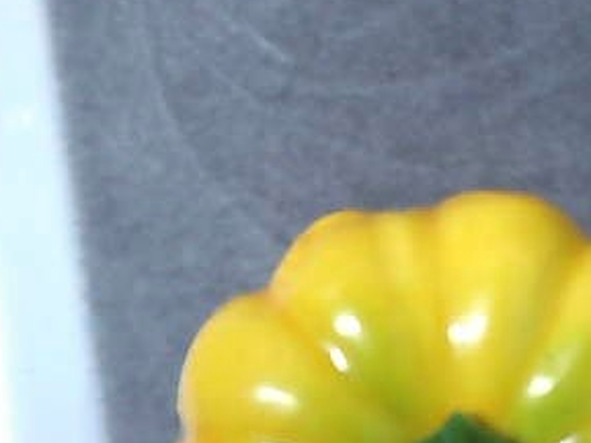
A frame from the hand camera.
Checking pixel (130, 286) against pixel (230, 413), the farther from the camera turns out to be pixel (130, 286).
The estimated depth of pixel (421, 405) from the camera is 0.10 m.
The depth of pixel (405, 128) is 0.17 m.
